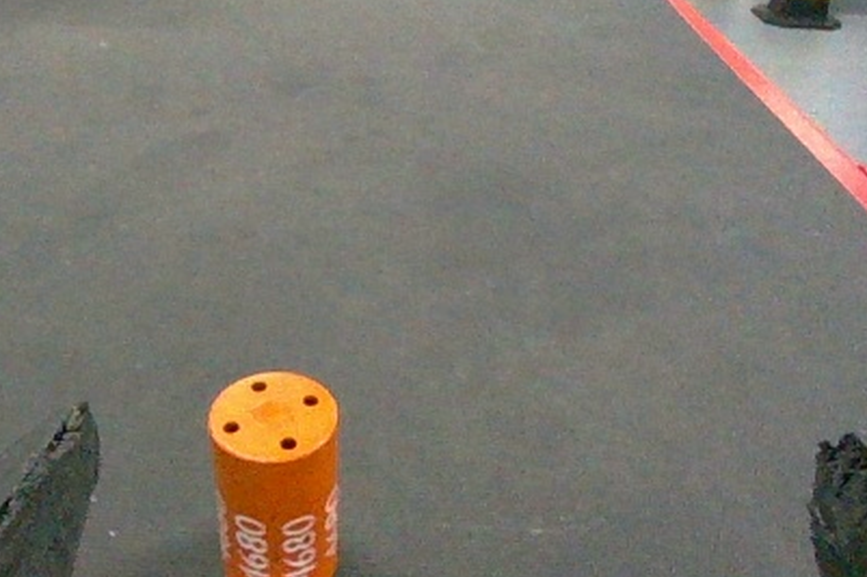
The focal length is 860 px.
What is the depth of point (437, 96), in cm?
81.0
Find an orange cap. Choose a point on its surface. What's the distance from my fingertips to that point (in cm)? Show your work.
Where the fingertips would meet: pixel (423, 427), depth ≈ 10.1 cm
Orange cap: pixel (275, 422), depth ≈ 29.9 cm
Ahead = object depth − fingertip depth = 29.9 − 10.1 = 19.8 cm
Right of the fingertips ≈ -3.4 cm
Down from the fingertips ≈ 4.3 cm
Distance = √(ahead² + right² + down²) = √(19.8² + (-3.4)² + 4.3²) = 20.5 cm
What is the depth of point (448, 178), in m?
0.659
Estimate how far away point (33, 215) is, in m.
0.592
